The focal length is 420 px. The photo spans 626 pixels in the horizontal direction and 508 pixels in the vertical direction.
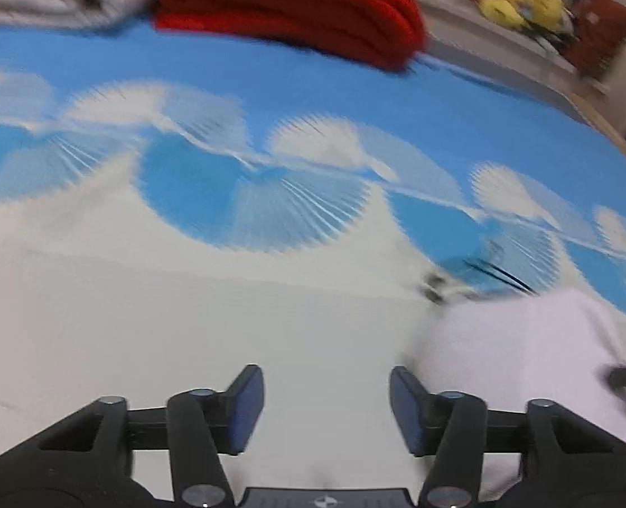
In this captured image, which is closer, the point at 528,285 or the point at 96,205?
the point at 96,205

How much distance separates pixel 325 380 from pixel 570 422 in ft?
0.778

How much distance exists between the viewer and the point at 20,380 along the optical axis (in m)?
0.234

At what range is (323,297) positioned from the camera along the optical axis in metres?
0.360

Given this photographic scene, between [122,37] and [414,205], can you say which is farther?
[122,37]

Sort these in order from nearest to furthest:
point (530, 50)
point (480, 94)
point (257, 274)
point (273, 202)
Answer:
1. point (257, 274)
2. point (273, 202)
3. point (480, 94)
4. point (530, 50)

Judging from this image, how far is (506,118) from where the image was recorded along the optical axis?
860mm

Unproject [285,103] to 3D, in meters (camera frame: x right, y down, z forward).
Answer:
(-0.043, -0.230, 0.604)

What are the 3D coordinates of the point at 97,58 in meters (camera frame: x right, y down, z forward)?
(-0.372, -0.339, 0.587)

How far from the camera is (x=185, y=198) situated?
403mm

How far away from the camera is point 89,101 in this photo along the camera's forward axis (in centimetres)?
48.9

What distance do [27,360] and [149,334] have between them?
0.332 ft

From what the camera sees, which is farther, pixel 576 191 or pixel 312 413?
pixel 576 191

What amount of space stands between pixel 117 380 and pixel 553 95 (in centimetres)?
153.8

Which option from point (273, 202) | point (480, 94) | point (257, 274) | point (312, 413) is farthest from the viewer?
point (480, 94)

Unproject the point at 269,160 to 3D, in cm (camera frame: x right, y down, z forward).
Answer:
(-5.2, -11.1, 48.6)

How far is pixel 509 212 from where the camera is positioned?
0.560 metres

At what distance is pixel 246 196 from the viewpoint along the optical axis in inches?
16.97

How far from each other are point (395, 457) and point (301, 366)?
9.8 cm

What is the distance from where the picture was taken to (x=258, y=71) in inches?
26.10

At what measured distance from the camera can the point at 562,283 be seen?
0.480 metres

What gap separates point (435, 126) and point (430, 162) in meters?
0.142

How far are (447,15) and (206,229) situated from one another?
3.928ft
